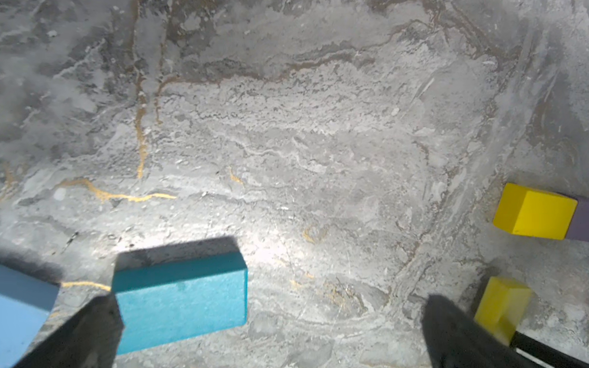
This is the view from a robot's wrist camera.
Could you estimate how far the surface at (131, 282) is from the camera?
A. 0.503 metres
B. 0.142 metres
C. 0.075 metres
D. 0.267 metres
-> B.
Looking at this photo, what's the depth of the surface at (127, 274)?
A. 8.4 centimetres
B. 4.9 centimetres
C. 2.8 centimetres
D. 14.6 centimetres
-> D.
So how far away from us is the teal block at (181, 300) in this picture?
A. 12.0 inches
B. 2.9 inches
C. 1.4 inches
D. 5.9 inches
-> D.
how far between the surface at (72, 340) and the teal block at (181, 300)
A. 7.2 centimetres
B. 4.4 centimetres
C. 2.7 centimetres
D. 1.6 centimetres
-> A.
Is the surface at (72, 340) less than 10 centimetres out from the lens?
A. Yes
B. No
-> A.
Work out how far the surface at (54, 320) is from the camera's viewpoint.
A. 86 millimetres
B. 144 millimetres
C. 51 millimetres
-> B.
